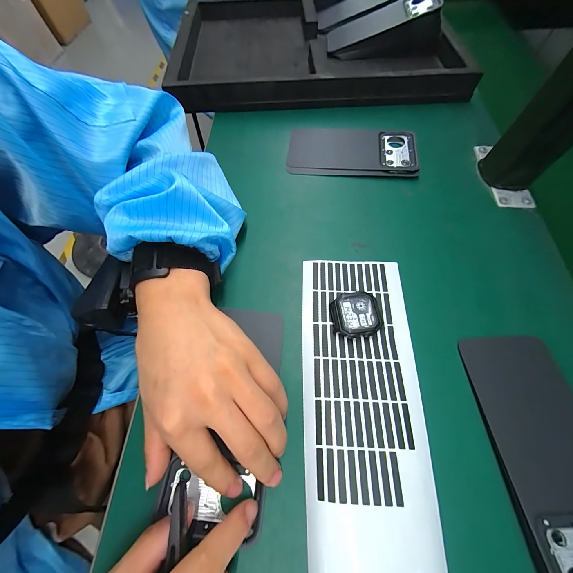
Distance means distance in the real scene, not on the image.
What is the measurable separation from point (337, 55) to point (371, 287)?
402 mm

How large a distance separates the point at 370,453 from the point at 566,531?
0.397 feet

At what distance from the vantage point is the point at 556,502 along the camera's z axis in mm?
165

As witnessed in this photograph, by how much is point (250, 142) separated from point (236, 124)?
4.4 centimetres

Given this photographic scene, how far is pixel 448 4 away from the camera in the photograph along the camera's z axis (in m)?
0.50

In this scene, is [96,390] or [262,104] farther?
[262,104]

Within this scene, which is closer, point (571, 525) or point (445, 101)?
point (571, 525)

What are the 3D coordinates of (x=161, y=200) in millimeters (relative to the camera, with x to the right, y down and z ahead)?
(-97, -67, 195)

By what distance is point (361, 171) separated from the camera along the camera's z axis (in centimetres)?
30.3

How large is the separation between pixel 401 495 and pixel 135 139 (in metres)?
0.34

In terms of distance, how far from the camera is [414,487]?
0.17 m

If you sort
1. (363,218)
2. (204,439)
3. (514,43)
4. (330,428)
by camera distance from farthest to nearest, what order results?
(514,43) → (363,218) → (330,428) → (204,439)

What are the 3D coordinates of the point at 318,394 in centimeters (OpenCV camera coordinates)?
(2.5, 8.5, 19.9)

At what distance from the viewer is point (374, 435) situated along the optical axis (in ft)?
0.60

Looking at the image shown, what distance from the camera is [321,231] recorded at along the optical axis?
0.28 m

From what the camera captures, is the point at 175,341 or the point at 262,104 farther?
the point at 262,104

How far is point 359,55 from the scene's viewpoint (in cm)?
40.4

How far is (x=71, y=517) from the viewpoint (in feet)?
0.89

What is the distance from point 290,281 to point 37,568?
1.266ft

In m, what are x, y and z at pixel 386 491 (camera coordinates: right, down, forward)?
(0.067, 0.136, 0.168)

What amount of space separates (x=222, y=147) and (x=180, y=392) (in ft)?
1.07

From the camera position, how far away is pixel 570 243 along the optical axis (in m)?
0.32

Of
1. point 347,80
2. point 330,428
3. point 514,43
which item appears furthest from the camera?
point 514,43
